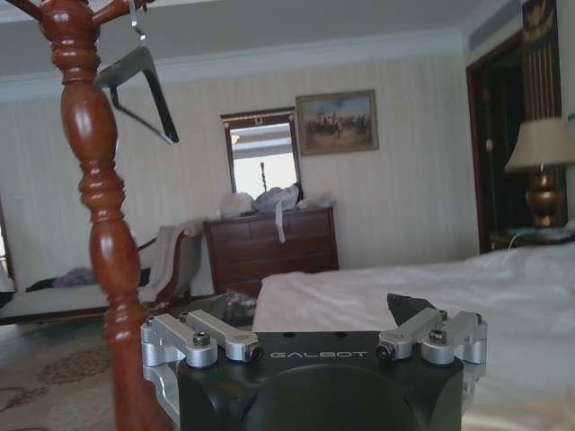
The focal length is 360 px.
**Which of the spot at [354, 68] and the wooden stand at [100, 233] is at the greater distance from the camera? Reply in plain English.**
That's the spot at [354, 68].

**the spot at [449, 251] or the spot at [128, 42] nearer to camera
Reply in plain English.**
The spot at [128, 42], by the look of it.

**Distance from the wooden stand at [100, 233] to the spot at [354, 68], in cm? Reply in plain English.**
Close to 352 cm.

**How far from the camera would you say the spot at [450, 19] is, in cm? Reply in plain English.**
That's 336 cm.

